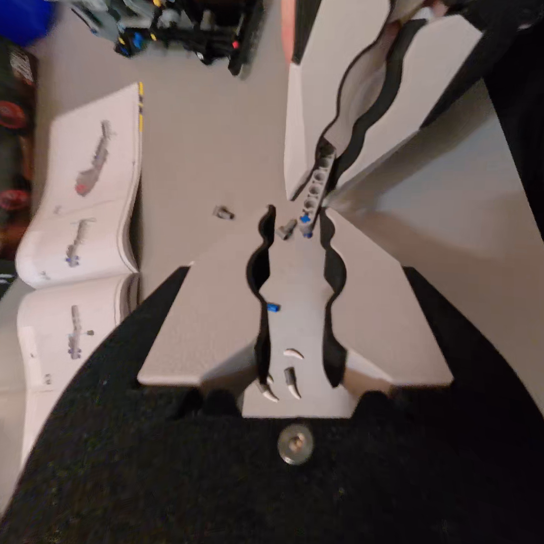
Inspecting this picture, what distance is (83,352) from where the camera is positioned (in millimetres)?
269

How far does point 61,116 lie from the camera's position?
337 millimetres

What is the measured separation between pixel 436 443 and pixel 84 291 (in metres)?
0.287

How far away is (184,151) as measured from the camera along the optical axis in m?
0.261

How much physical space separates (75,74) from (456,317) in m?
0.448

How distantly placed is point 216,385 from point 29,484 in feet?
0.104

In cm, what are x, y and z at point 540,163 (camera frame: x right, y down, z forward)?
(15.5, -6.4, 15.0)

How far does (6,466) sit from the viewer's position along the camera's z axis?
309 mm

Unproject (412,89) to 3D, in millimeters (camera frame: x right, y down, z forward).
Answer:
(61, -79, 113)

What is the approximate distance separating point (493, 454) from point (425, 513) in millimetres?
19

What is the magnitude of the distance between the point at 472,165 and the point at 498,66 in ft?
0.243

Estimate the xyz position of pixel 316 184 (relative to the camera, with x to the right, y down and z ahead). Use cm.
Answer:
(2.2, -4.3, 13.5)

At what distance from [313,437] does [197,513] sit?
0.020 meters

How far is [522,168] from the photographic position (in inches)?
6.15

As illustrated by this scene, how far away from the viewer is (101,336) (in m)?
0.258

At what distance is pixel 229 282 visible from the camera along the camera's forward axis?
0.092 meters

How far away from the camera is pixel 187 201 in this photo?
254 millimetres

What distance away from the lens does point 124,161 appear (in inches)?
11.38
